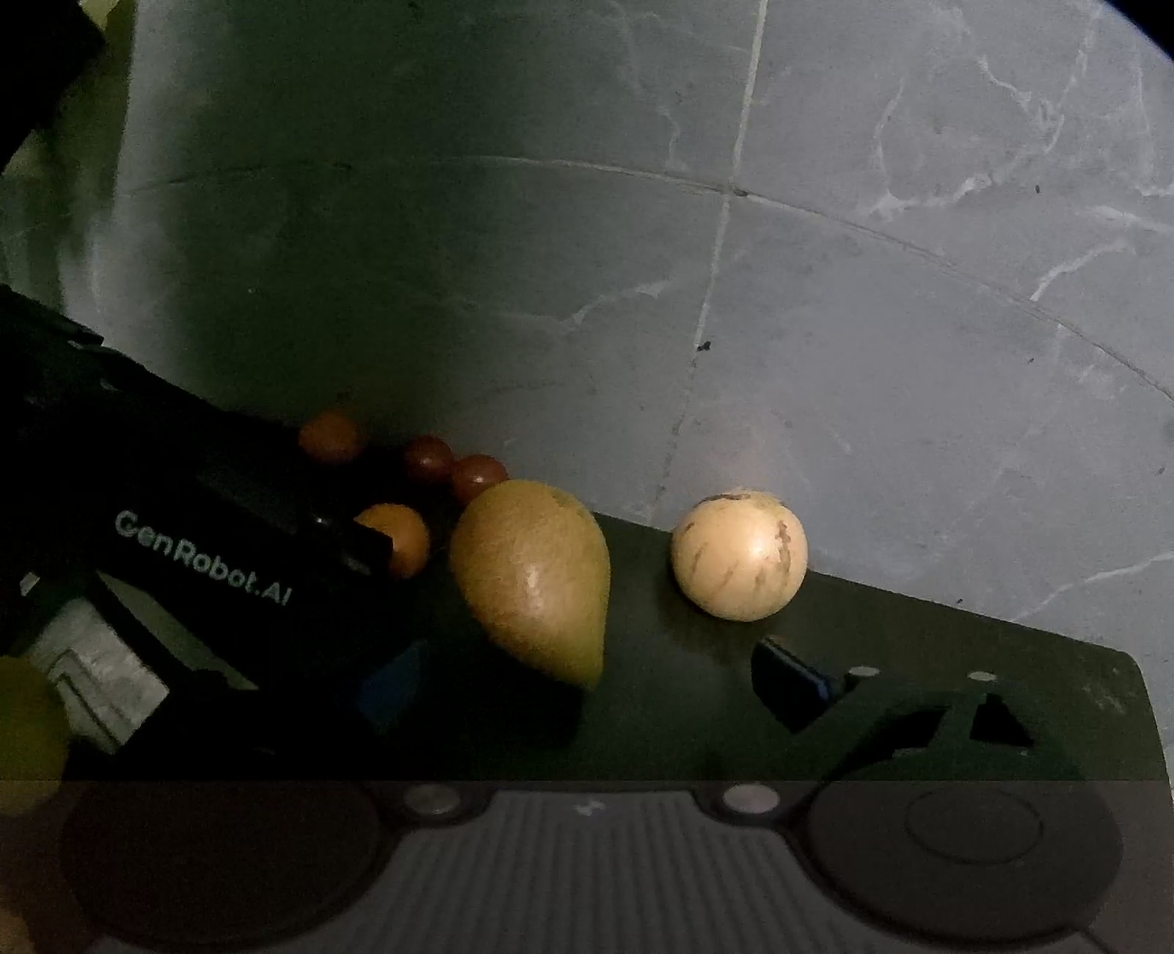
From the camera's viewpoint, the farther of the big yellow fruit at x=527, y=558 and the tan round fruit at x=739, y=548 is the tan round fruit.
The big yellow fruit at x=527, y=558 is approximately five centimetres in width.
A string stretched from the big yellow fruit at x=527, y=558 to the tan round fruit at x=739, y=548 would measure seven centimetres.
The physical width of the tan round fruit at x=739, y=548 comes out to five centimetres.
